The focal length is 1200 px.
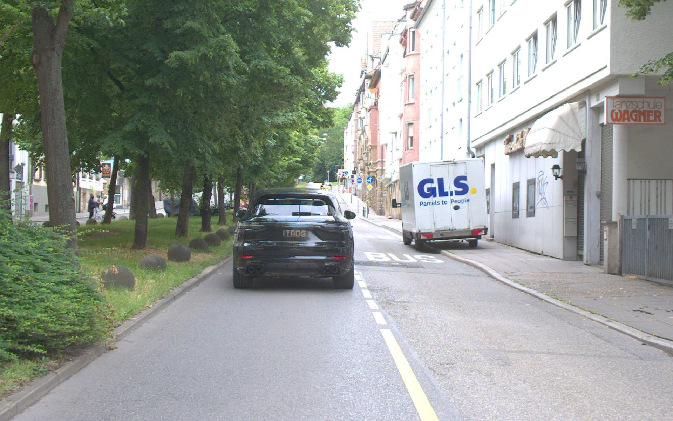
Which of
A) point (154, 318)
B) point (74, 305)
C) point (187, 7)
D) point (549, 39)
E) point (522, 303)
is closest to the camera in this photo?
point (74, 305)

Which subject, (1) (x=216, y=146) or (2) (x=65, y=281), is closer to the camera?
(2) (x=65, y=281)

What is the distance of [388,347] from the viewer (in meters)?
12.4

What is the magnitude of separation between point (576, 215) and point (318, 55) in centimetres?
762

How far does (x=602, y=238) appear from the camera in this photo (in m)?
27.5

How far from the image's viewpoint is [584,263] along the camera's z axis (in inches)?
1183

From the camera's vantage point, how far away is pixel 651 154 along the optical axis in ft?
90.3

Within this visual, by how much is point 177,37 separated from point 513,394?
15592 mm

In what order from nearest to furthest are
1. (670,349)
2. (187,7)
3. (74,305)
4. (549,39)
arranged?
(74,305) → (670,349) → (187,7) → (549,39)

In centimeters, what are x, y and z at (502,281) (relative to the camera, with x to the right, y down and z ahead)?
(364, 160, 2590)

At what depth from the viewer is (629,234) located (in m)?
25.5

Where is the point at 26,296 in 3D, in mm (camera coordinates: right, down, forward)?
(-2442, 711, 9537)

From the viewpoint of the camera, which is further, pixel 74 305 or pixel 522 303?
pixel 522 303

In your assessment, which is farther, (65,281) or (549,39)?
(549,39)

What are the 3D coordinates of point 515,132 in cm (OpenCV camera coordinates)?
(585, -236, 3874)

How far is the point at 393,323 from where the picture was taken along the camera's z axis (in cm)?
1503

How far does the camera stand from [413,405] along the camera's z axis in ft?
29.2

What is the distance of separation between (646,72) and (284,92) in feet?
26.1

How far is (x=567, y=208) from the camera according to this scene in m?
31.1

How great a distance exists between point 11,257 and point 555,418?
4.43 meters

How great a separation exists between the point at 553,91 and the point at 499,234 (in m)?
11.2

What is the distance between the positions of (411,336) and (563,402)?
14.7 feet

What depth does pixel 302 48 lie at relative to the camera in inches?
1098
